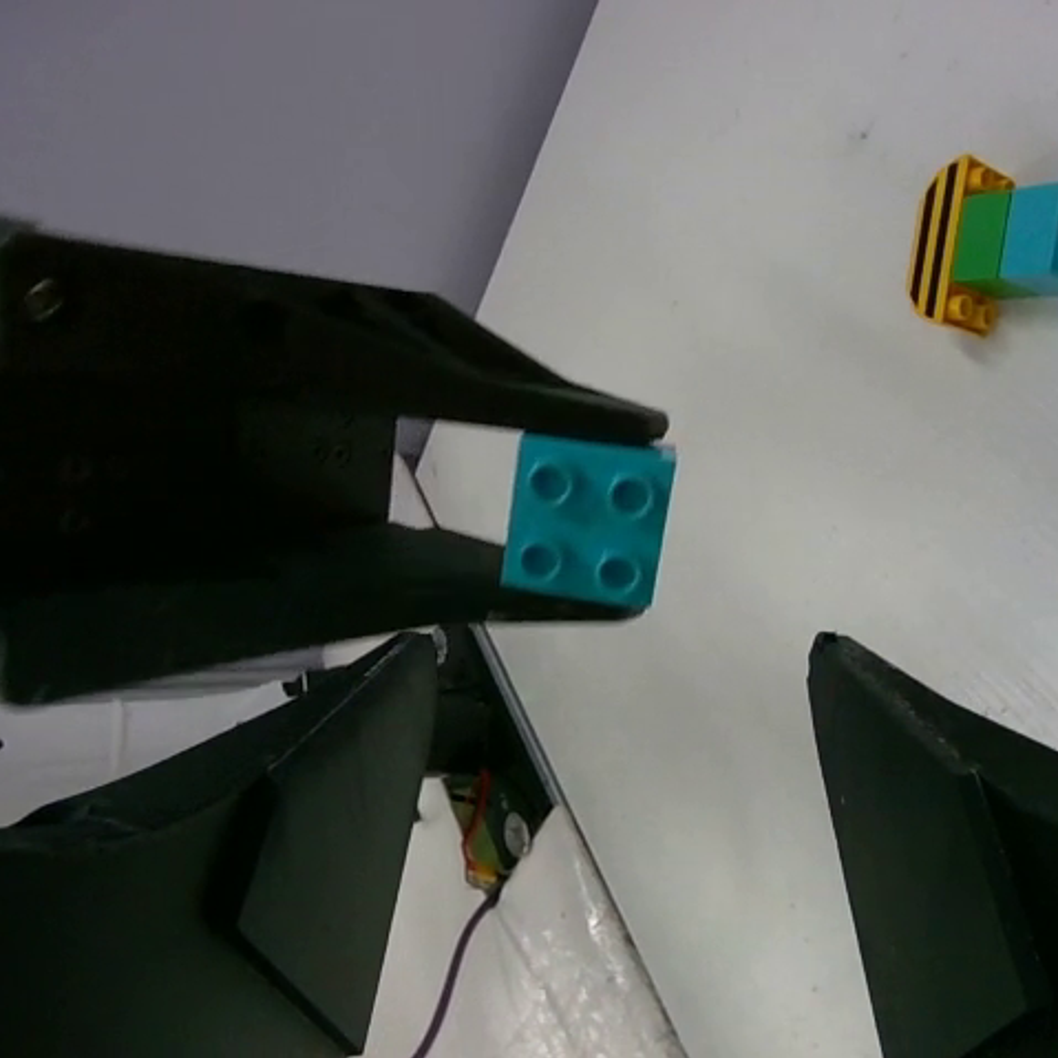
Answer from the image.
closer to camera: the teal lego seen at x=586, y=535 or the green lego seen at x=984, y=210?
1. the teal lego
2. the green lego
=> 1
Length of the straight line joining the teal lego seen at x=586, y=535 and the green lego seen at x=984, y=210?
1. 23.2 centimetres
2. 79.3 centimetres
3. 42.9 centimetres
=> 1
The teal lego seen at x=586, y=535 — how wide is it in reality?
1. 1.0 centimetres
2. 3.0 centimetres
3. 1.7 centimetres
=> 2
